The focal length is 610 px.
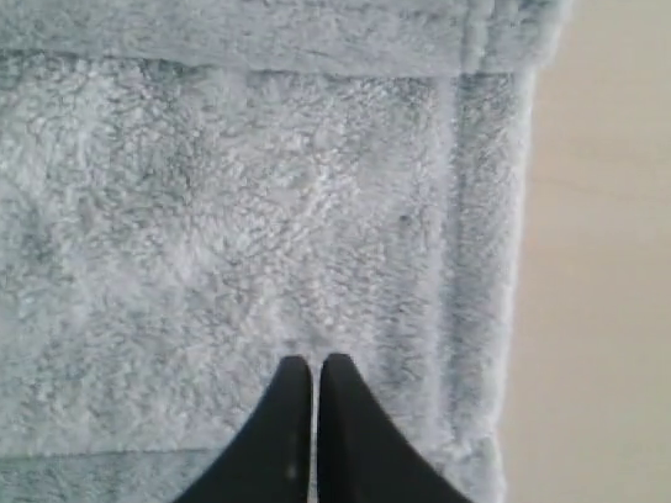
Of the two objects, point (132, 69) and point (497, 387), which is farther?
point (497, 387)

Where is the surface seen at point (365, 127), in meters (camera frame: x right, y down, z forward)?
(0.008, -0.034, 0.167)

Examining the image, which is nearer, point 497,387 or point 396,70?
point 396,70

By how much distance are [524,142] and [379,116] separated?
0.140ft

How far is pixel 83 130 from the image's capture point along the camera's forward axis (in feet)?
0.507

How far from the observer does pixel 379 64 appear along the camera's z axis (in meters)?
0.162

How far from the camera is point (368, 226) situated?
176 mm

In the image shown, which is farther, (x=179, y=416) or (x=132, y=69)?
(x=179, y=416)

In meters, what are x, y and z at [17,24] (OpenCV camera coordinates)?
(-0.076, -0.055, 0.144)

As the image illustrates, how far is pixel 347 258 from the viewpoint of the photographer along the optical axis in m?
0.178

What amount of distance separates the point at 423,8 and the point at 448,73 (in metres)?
0.018

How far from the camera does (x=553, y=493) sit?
0.211 m

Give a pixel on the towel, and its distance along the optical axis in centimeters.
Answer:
[173,191], 16.4 centimeters

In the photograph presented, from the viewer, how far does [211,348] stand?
178mm

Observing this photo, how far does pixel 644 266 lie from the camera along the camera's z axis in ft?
0.632

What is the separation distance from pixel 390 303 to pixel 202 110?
0.077 meters

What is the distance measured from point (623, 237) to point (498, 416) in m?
0.068

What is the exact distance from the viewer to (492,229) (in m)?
0.180
